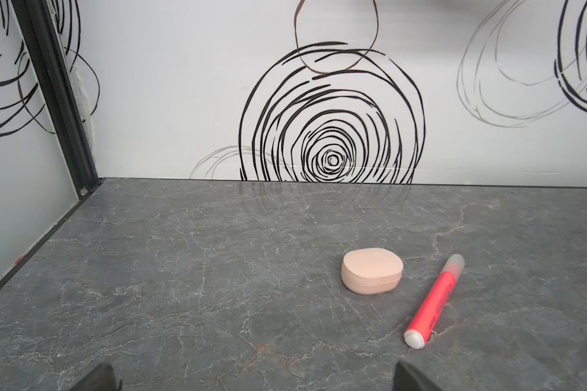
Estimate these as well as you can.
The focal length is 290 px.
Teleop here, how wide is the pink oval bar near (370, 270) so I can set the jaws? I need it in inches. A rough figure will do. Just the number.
2
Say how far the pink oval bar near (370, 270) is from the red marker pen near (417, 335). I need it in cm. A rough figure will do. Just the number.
6
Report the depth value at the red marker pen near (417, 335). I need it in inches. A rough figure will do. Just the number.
9
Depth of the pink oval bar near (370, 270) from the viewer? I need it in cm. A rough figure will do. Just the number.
28
